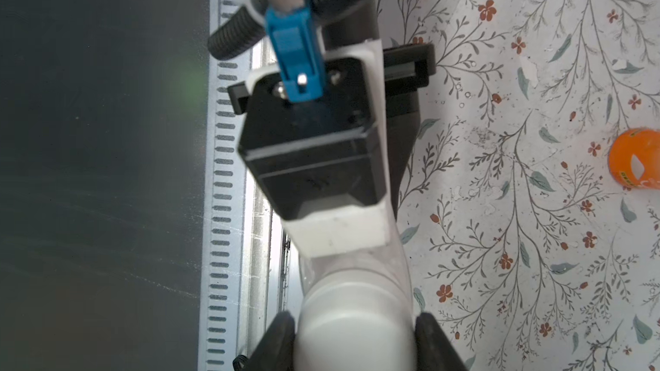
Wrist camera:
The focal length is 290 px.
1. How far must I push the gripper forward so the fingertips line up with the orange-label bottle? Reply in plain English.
18.8 cm forward.
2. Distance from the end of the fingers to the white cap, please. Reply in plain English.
Distance is 1.1 cm.
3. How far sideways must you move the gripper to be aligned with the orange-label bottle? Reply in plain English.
Approximately 27.2 cm right.
